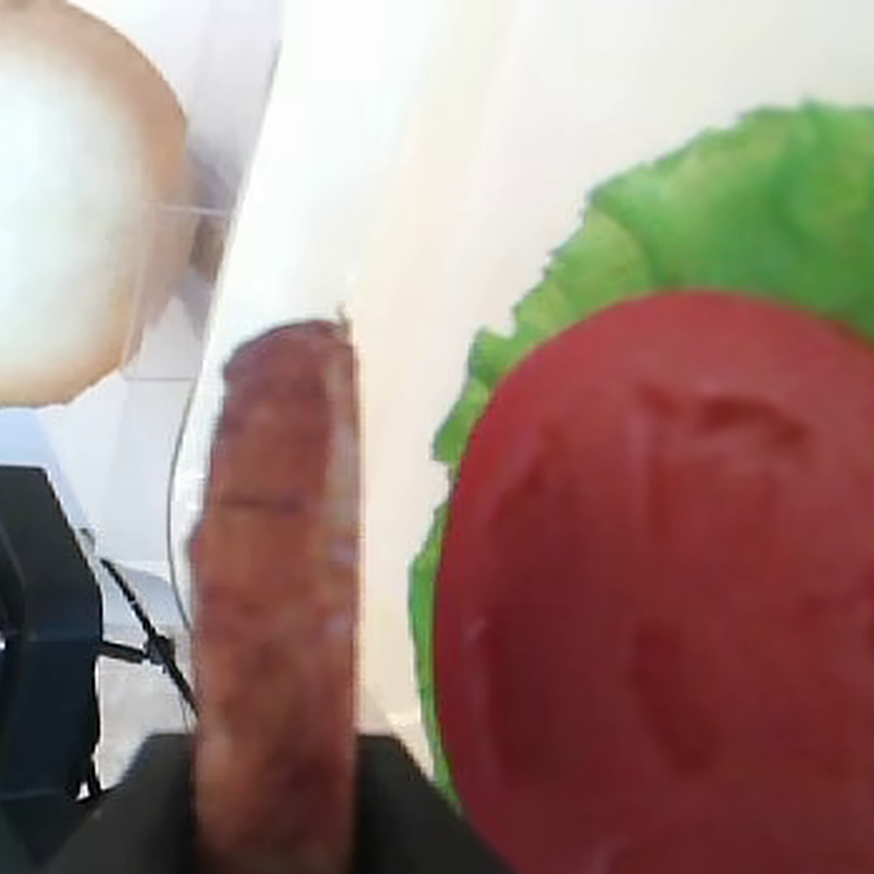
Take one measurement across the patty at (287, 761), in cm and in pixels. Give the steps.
True size ~ 1.2 cm
Opposite edges: (197, 760), (355, 762)
Size in pixels = sqrt((355 - 197)**2 + (762 - 760)**2) = 158 px
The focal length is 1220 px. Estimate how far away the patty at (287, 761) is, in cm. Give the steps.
Distance = focal length * true size / size in pixels = 1220 * 1.2 / 158 = 9.3 cm
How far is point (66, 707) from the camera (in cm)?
43.6
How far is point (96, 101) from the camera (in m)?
0.264
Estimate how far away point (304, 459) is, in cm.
9.3
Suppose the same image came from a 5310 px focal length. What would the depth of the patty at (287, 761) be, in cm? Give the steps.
Distance = focal length * true size / size in pixels = 5310 * 1.2 / 158 = 40.3 cm
